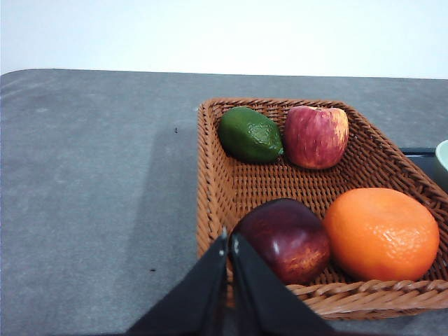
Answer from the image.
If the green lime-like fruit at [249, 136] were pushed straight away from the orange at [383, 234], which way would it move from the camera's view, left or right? Left.
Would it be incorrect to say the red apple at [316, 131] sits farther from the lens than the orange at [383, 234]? No.
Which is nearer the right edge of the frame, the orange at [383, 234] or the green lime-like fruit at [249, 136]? The orange.
